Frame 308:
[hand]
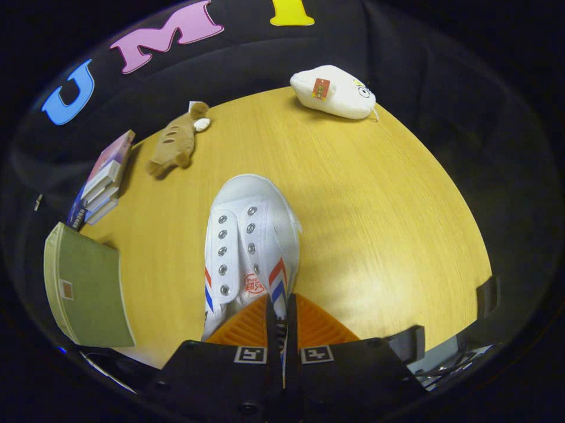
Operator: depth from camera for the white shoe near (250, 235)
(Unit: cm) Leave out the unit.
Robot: 14.4
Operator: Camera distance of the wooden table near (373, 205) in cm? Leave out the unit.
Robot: 25.4
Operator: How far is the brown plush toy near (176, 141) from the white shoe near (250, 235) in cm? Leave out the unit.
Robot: 36.9
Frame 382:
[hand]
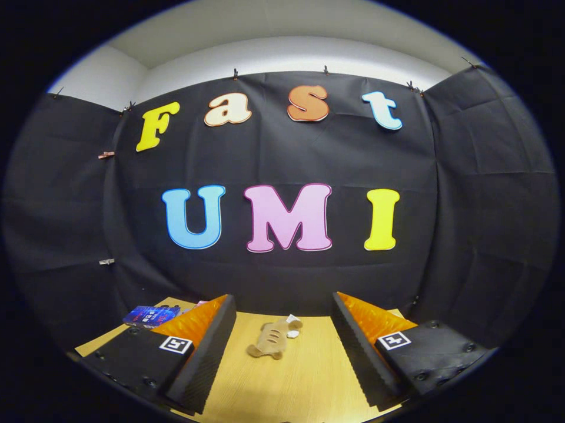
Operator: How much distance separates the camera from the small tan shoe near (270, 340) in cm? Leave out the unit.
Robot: 47.5
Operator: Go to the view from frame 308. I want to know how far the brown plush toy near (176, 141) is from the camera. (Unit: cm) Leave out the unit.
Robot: 36.4
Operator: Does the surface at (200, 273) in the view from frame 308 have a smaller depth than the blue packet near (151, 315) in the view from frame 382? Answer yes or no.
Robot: Yes
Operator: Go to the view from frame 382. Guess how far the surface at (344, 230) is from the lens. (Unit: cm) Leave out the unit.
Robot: 77.1
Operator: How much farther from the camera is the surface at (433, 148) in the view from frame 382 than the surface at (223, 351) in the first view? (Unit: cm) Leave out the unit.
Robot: 70.1
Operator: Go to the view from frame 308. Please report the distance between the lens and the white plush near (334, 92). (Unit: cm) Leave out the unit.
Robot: 28.9
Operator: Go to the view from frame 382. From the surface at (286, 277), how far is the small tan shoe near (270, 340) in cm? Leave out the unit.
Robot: 33.6
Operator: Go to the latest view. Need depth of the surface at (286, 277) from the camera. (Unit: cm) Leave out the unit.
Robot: 77.3
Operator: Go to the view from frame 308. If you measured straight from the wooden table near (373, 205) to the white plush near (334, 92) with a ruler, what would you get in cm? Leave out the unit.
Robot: 25.4
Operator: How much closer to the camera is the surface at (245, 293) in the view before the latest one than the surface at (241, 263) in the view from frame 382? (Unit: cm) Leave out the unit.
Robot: 65.9
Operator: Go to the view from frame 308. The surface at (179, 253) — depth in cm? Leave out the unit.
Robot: 28.1
